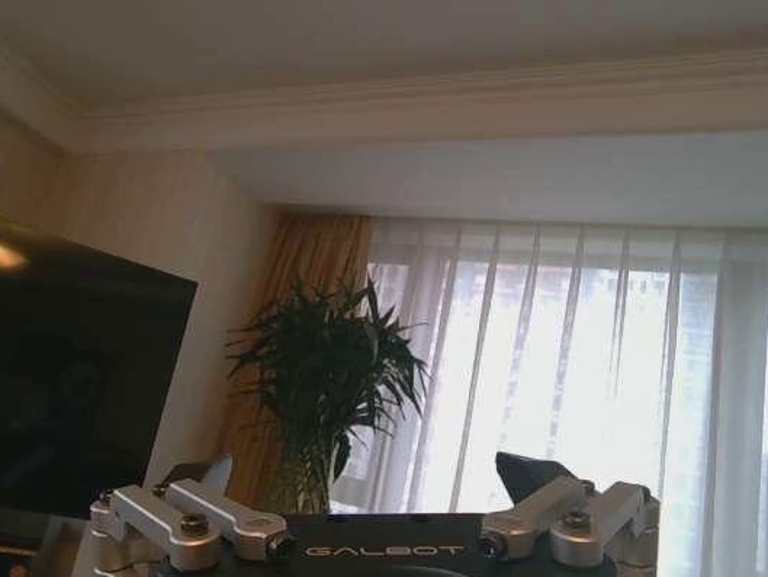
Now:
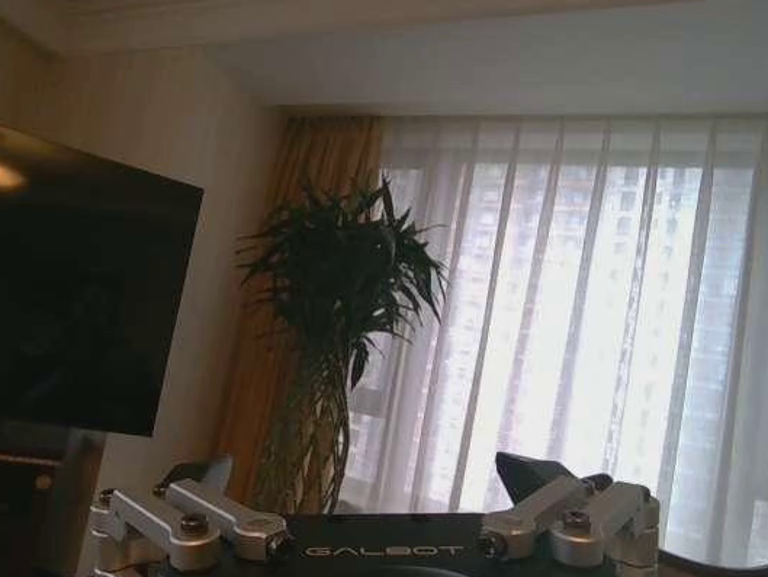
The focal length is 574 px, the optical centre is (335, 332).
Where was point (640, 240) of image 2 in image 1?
[615, 336]
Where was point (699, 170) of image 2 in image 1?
[666, 275]
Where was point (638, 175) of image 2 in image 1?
[610, 276]
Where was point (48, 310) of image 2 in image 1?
[39, 396]
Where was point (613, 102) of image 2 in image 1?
[584, 211]
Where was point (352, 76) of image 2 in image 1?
[341, 181]
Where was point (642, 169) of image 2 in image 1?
[614, 271]
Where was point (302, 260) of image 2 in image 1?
[289, 354]
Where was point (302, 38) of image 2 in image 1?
[296, 148]
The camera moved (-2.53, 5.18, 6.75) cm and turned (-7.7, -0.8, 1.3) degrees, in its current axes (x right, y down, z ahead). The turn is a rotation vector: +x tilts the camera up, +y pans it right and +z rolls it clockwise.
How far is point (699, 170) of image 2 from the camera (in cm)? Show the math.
In image 1: (666, 275)
Lens distortion: small
Without the rotation = (666, 275) rotated by (7.7, 0.8, -1.3) degrees = (683, 187)
Shift in y = 187 - 170 = 17 px
Pixels from centre = 187 - 332 = -145 px
Depth = (focal length * move down - pixels from centre * move ahead) / shift = (574 * 5.18 - (-145) * 6.75) / 17 = (2973.32 - (-978.75)) / 17 = 3952.07 / 17 = 232.5 cm
